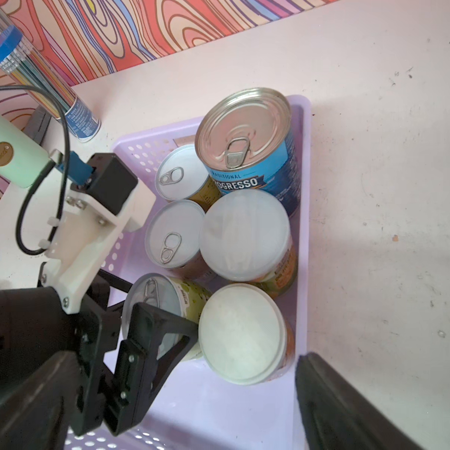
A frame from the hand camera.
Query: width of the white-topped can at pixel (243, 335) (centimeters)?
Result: 6.7 centimeters
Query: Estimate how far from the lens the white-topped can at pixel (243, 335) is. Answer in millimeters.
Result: 188 millimeters
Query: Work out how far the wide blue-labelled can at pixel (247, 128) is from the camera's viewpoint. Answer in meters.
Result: 0.226 meters
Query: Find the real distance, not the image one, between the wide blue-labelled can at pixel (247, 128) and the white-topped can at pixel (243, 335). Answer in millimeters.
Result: 163 millimeters
